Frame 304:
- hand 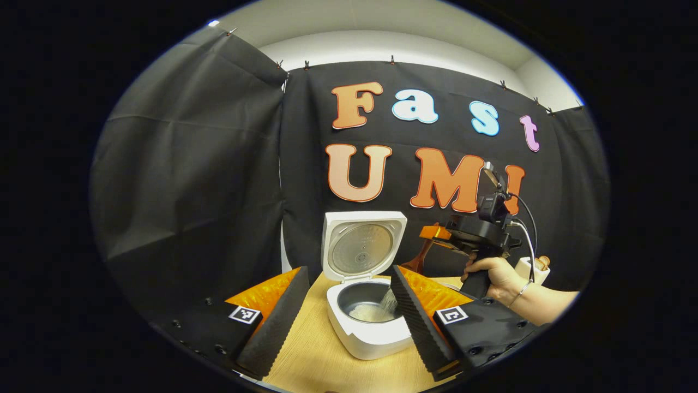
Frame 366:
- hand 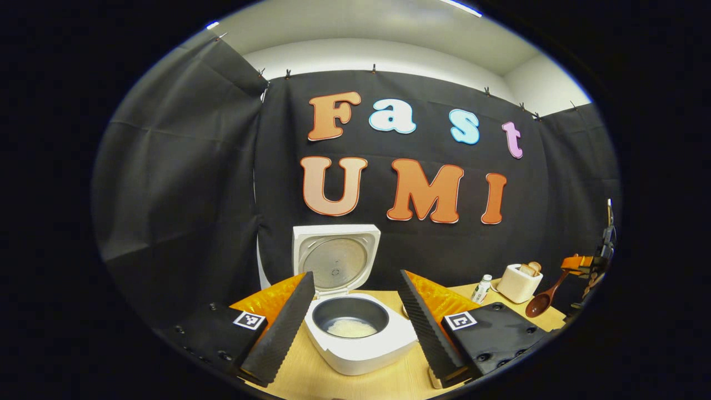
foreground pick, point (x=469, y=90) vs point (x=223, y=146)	Point (x=223, y=146)
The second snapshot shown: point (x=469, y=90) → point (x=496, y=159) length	19 inches
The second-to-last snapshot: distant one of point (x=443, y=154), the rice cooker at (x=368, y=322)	Point (x=443, y=154)
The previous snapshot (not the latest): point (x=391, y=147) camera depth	29 inches
